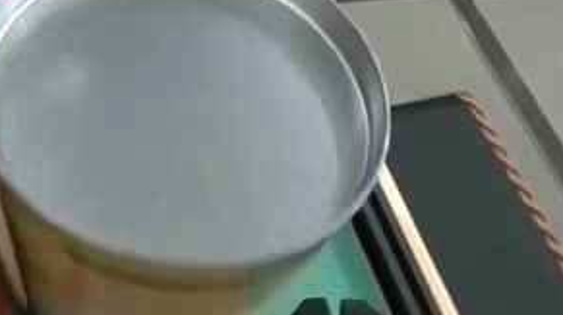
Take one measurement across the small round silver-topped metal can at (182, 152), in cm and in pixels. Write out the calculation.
Real size ≈ 6.6 cm
Edge pixels: (7, 208), (383, 88)
Apparent size = √((383 − 7)² + (208 − 88)²) = 395 px
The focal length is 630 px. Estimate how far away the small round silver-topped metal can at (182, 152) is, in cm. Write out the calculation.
Distance = focal length × real size ÷ apparent size = 630 × 6.6 ÷ 395 = 10.5 cm
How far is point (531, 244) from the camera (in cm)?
148.5
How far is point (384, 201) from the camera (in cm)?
38.4
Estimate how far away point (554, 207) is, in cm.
158.3
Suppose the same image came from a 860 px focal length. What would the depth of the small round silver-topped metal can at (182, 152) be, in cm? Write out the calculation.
Distance = focal length × real size ÷ apparent size = 860 × 6.6 ÷ 395 = 14.4 cm
